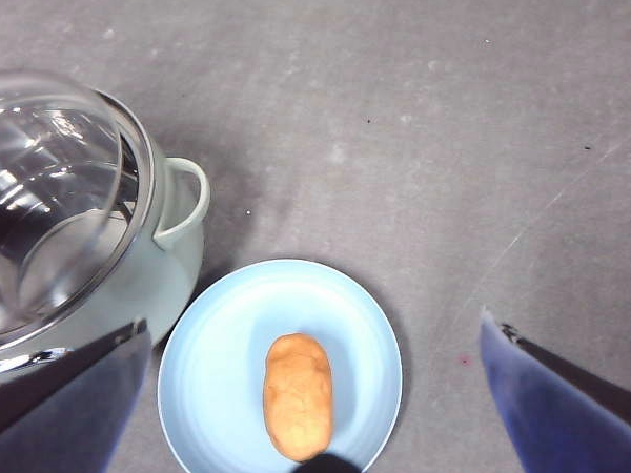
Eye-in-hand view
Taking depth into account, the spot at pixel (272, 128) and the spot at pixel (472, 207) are 23 centimeters apart.
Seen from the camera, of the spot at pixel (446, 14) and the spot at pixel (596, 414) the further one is the spot at pixel (446, 14).
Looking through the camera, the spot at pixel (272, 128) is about 53 centimeters away.
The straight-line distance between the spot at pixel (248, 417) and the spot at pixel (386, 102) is 36 centimeters.
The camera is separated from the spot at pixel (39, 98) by 41 centimeters.
